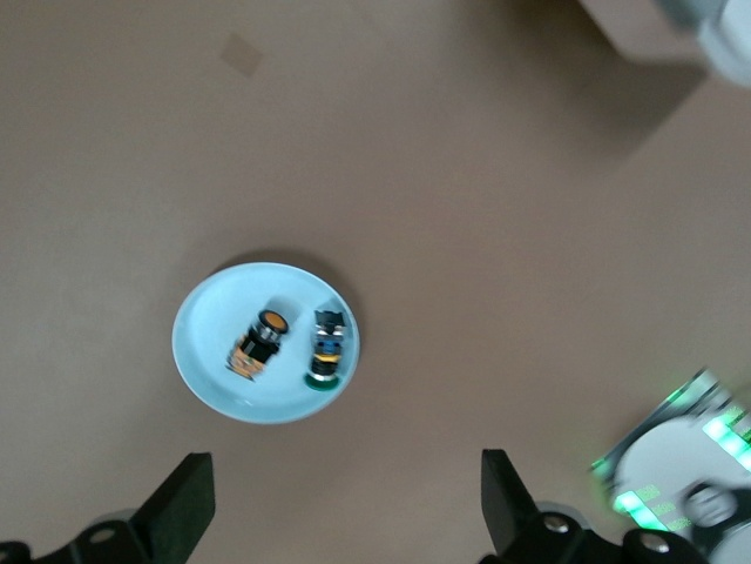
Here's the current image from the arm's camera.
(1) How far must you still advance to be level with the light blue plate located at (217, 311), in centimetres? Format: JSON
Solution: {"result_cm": 29.7}
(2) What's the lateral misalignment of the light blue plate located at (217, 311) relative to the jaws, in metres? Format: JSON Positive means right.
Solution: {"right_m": -0.154}
